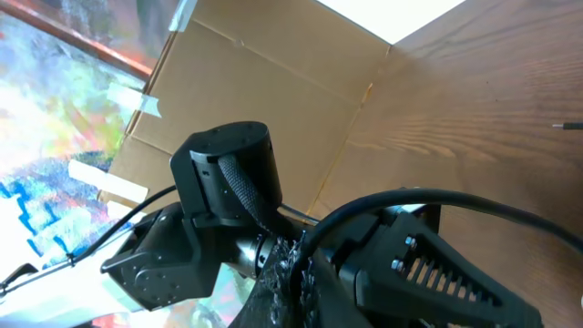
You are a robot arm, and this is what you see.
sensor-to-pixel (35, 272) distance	25.4 cm.
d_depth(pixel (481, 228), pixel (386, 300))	20.0 cm.
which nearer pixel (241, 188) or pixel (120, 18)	Pixel (241, 188).
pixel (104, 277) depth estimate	21.5 cm.
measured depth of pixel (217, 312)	94.9 cm.
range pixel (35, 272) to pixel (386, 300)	29.2 cm.
